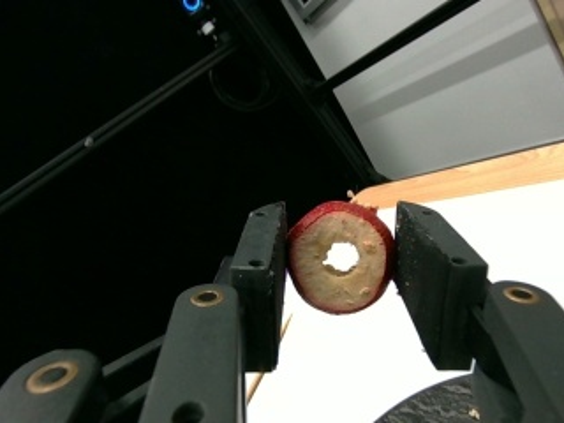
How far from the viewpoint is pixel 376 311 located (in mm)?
341

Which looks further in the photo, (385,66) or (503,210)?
(385,66)

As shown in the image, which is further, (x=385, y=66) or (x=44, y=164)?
(x=385, y=66)

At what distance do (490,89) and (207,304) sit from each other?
1.53 metres

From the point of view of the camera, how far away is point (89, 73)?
1201mm

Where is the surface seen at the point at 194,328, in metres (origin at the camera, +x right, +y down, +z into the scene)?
(-0.014, 0.019, 0.062)

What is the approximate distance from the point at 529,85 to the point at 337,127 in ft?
2.23

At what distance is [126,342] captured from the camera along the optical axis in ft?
3.90

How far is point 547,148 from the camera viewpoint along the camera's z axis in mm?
388

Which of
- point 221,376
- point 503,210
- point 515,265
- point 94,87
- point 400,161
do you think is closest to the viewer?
point 221,376

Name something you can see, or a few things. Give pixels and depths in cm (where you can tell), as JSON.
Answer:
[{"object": "skewer", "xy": [254, 385], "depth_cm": 37.5}, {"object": "fruit slice", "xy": [342, 258]}]

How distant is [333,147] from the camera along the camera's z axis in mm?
1500

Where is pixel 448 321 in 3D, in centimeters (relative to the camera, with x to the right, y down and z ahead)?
(3.3, 2.2, 7.3)

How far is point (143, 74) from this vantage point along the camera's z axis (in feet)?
4.21

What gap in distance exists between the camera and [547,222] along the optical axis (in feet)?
0.93

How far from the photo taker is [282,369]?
36.5cm

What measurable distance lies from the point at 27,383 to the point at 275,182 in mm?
1446
